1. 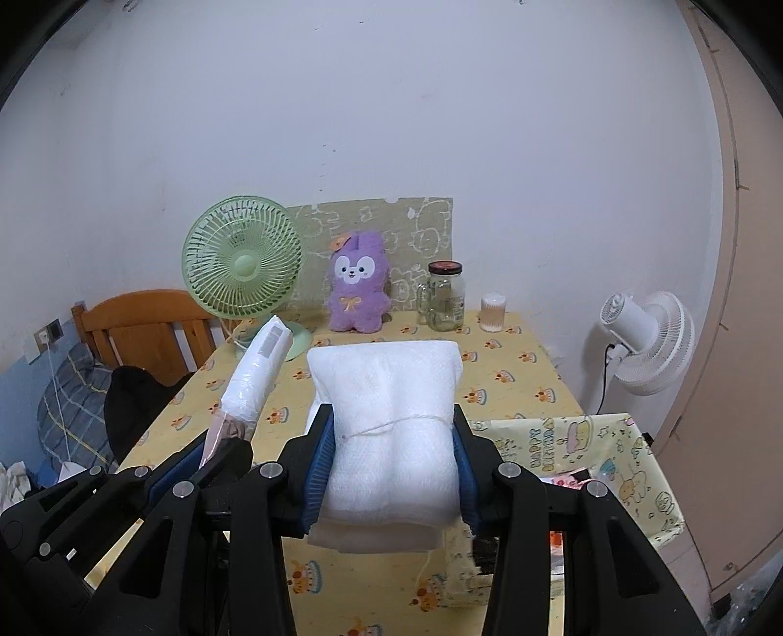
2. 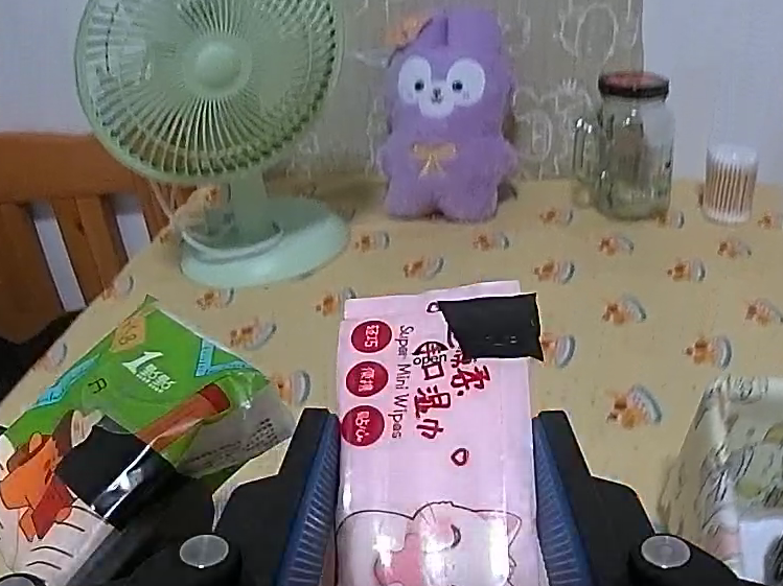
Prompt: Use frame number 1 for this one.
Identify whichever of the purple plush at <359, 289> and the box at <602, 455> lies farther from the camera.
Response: purple plush

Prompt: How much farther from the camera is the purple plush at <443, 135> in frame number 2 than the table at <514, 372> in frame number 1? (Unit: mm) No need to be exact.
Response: 138

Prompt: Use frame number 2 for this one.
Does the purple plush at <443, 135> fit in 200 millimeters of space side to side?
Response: Yes.

